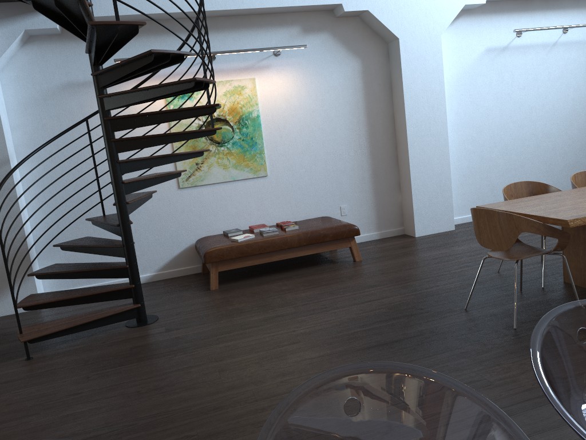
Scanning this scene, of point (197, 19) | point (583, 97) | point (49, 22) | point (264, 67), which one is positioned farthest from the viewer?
point (583, 97)

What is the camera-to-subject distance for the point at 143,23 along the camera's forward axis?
11.6 ft

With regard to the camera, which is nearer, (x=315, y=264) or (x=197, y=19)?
(x=197, y=19)

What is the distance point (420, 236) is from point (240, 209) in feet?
7.96

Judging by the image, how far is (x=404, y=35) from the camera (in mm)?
6345

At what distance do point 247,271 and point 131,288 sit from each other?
1.69m

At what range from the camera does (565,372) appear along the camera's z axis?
3.96 ft

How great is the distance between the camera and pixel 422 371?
1.07 m

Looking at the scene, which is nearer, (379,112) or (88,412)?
(88,412)

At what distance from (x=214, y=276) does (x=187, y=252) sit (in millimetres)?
910

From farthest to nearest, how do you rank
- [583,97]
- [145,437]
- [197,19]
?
[583,97] → [197,19] → [145,437]

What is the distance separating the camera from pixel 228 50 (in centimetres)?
579

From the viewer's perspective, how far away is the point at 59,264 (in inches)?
195

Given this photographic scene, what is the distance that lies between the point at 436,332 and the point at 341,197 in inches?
128

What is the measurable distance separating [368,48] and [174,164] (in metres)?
2.89

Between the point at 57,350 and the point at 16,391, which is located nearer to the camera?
the point at 16,391

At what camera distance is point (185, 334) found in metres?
4.23

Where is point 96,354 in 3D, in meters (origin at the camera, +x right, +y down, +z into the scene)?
(-1.56, 1.07, 4.03)

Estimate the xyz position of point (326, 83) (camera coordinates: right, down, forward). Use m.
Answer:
(0.43, -1.73, 6.45)

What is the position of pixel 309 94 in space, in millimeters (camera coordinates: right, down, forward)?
(213, -1578, 6403)

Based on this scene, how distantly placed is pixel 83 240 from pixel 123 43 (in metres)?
2.15

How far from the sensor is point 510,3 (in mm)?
7061

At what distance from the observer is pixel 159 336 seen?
4.27 meters
